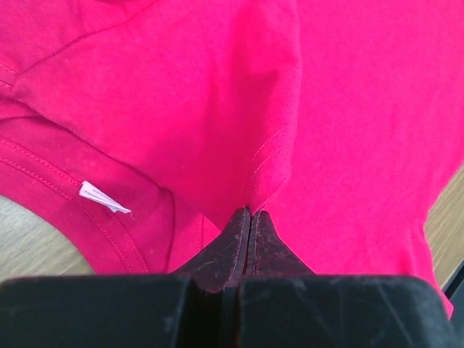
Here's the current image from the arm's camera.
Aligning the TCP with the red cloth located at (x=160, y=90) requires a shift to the left.
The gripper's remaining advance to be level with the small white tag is 2.7 centimetres.
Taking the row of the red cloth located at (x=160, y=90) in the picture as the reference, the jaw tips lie below it.
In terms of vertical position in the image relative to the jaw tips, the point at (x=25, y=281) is further down.
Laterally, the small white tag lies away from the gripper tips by 9.4 centimetres to the left.
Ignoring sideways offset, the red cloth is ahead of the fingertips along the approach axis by 8.5 centimetres.
